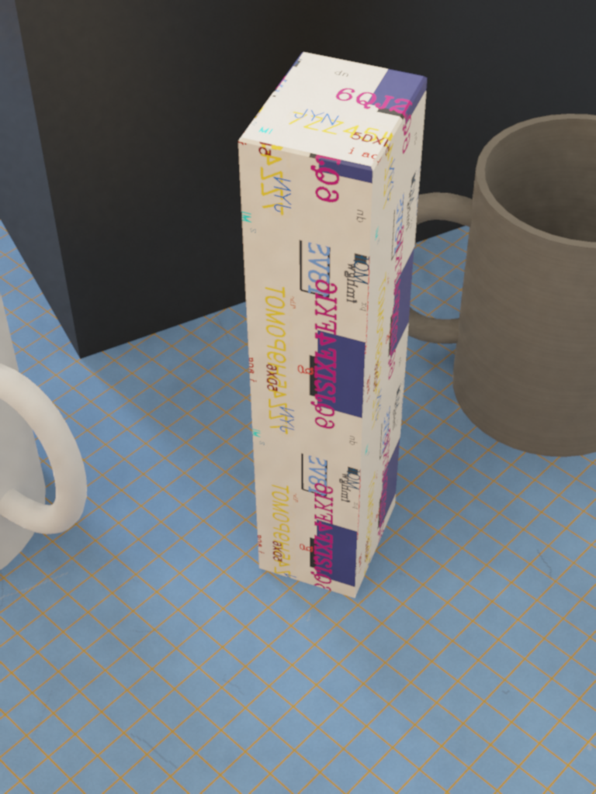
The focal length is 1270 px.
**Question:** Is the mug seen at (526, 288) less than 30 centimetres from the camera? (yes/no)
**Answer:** no

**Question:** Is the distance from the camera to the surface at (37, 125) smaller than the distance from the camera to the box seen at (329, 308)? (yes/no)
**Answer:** no

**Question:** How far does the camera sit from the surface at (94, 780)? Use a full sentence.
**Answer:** The depth at the surface at (94, 780) is 40.3 centimetres.

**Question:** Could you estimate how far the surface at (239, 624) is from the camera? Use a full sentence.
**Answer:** From the lens, the surface at (239, 624) is about 44.3 centimetres away.

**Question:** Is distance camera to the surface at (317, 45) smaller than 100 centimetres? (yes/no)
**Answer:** yes

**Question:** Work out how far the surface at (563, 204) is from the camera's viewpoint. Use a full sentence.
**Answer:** The distance between the lens and the surface at (563, 204) is 50.1 centimetres.

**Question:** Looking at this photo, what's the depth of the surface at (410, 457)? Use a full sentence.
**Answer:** In camera coordinates, the surface at (410, 457) has a depth of 49.6 centimetres.

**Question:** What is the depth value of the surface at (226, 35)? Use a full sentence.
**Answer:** The distance between the camera and the surface at (226, 35) comes out to 46.4 centimetres.

